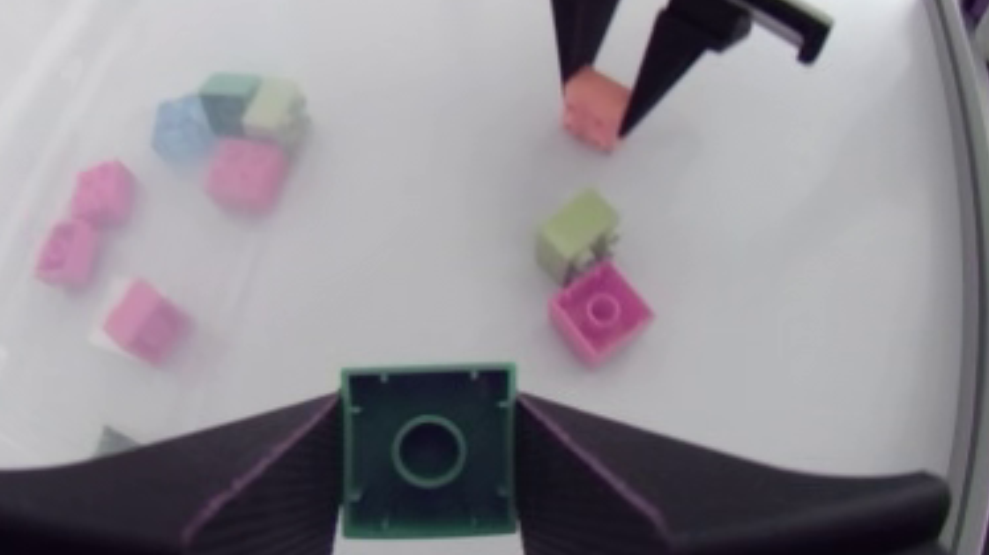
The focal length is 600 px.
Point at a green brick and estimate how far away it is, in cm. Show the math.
Position in the image: (577, 231)
Edge pixels: (555, 212), (597, 260)
Size in pixels = √((597 - 555)² + (260 - 212)²) = 64 px
Actual size ≈ 2.6 cm
Distance = focal length × actual size / size in pixels = 600 × 2.6 / 64 = 24.4 cm
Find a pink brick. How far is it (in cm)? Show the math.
Position in the image: (601, 315)
Edge pixels: (574, 283), (623, 345)
Size in pixels = √((623 - 574)² + (345 - 283)²) = 79 px
Actual size ≈ 3.3 cm
Distance = focal length × actual size / size in pixels = 600 × 3.3 / 79 = 25.1 cm
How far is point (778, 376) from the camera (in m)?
0.229
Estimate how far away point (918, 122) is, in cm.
27.4
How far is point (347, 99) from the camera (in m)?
0.330
